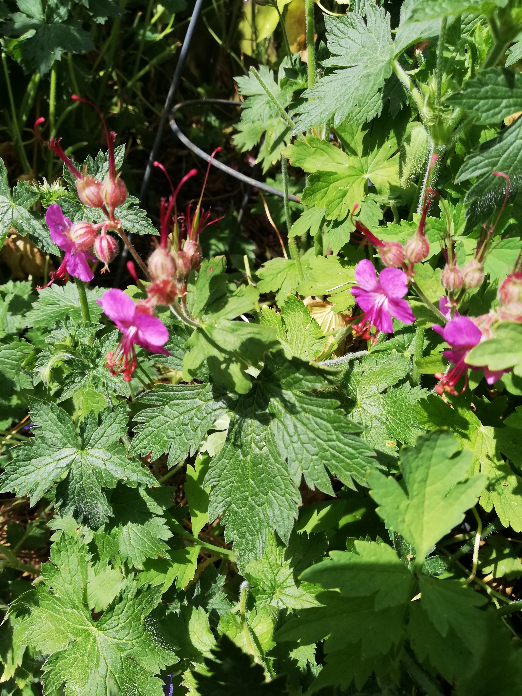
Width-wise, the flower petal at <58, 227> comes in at 12 mm.
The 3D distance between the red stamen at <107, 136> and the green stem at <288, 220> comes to 189 mm.
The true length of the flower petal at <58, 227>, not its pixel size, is 25 mm.
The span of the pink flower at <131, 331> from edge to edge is 28 mm.
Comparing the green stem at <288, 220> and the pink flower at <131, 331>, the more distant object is the green stem.
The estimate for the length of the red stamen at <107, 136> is 46 mm.
